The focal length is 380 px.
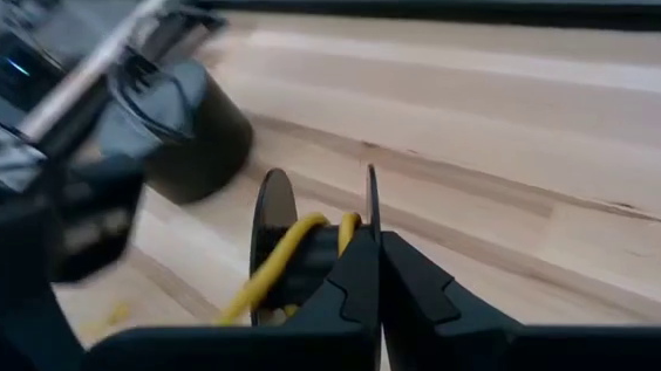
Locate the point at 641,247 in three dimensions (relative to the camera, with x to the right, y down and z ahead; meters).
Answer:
(0.161, 0.032, 0.190)

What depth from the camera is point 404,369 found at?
7.7 cm

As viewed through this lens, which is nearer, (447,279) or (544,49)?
(447,279)

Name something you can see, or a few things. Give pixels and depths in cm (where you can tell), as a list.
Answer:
- yellow windings [297,236]
- dark round roll [208,138]: 29.7 cm
- spool [370,208]

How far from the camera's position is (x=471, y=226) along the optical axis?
23.1cm

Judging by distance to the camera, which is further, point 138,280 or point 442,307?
point 138,280

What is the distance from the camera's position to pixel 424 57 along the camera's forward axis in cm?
32.5

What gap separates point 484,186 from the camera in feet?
0.79

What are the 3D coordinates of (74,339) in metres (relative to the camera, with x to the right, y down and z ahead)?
(-0.070, 0.043, 0.105)

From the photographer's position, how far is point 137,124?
28.5cm

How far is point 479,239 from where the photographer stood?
225 mm

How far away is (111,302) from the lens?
0.31 metres

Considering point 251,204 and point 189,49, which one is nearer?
point 251,204

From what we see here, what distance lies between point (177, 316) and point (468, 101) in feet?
0.88

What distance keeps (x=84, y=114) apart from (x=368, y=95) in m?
0.36

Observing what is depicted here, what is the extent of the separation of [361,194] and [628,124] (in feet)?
0.57

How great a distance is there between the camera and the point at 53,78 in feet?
6.92

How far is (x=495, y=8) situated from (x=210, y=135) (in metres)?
0.25
